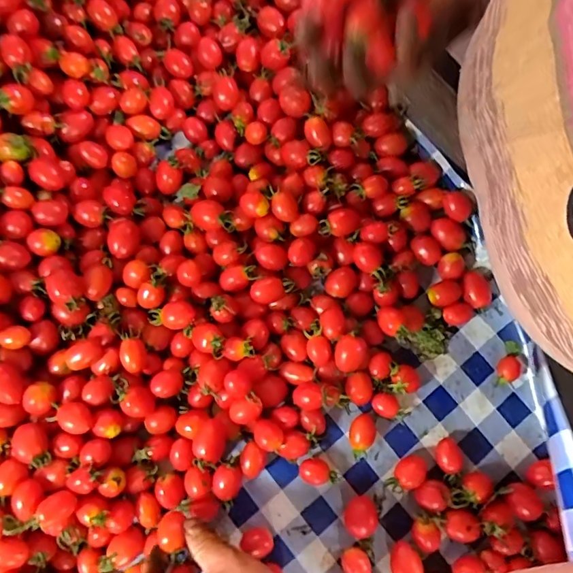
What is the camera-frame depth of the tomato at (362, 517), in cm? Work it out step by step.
Edge pixels: (361, 495), (361, 539)
Physical span across the line of sight ≈ 3.8 cm
Apparent span = 539 - 495 = 44 px
Focal length ≈ 460 px
Depth = focal length · physical span / apparent span = 460 · 3.8 / 44 = 39.7 cm
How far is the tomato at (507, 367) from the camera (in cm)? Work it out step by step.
Edge pixels: (509, 355), (509, 383)
Physical span across the line of sight ≈ 2.6 cm
Apparent span = 383 - 355 = 28 px
Depth = focal length · physical span / apparent span = 460 · 2.6 / 28 = 42.7 cm
